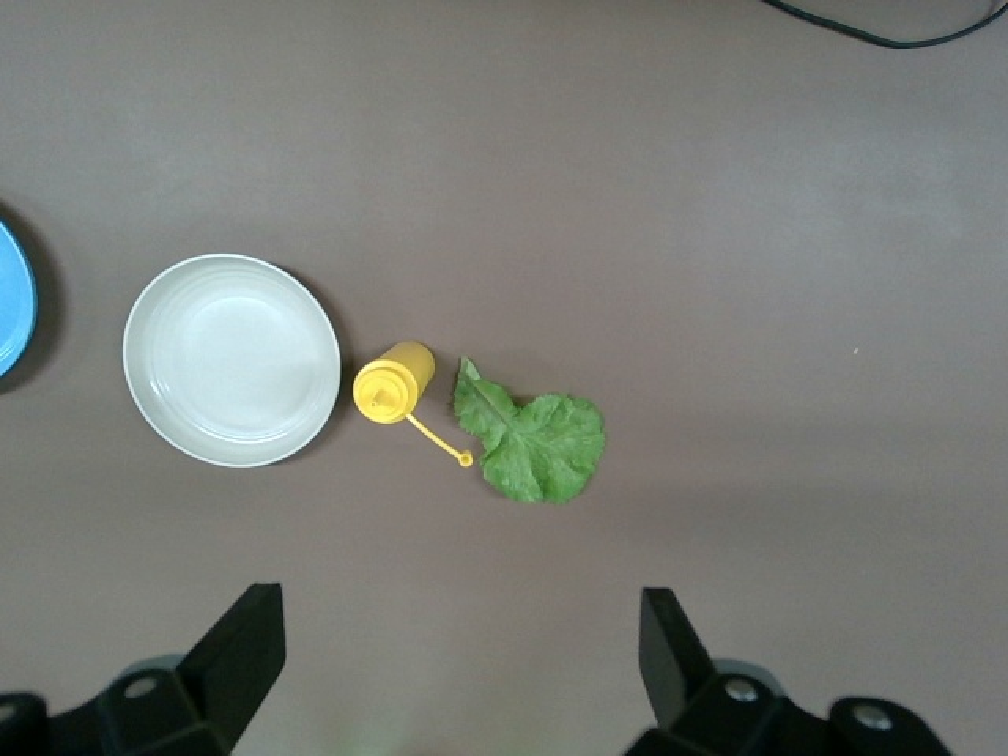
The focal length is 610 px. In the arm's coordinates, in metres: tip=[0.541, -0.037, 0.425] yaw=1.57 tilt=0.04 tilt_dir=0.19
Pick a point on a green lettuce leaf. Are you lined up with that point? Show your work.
Green lettuce leaf: at (536, 446)
Going straight down, the gripper lands at: (488, 374)
Gap right in the picture ≈ 0.045 m
Gap up in the picture ≈ -0.067 m
Picture right, in the arm's axes = (cos(yaw), sin(yaw)) = (cos(1.57), sin(1.57)) = (0.001, 1.000)
Picture up, in the arm's axes = (-sin(yaw), cos(yaw)) = (-1.000, 0.001)
Move = gap right * picture right + gap up * picture up = 0.045 * (0.001, 1.000) + (-0.067) * (-1.000, 0.001) = (0.067, 0.045) m
Target = tip + move = (0.541, -0.037) + (0.067, 0.045) = (0.608, 0.008) m
Length of the move = sqrt(0.067^2 + 0.045^2) = 0.081 m
Lined up (within 0.02 m)? 0.081 >= 0.02, so no
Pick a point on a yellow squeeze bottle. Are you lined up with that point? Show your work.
Yellow squeeze bottle: at (391, 383)
Going straight down, the gripper lands at: (488, 374)
Gap right in the picture ≈ -0.066 m
Gap up in the picture ≈ 0.017 m
Picture right, in the arm's axes = (cos(yaw), sin(yaw)) = (cos(1.57), sin(1.57)) = (0.001, 1.000)
Picture up, in the arm's axes = (-sin(yaw), cos(yaw)) = (-1.000, 0.001)
Move = gap right * picture right + gap up * picture up = -0.066 * (0.001, 1.000) + 0.017 * (-1.000, 0.001) = (-0.017, -0.066) m
Target = tip + move = (0.541, -0.037) + (-0.017, -0.066) = (0.524, -0.103) m
Length of the move = sqrt((-0.017)^2 + (-0.066)^2) = 0.068 m
Lined up (within 0.02 m)? 0.068 >= 0.02, so no
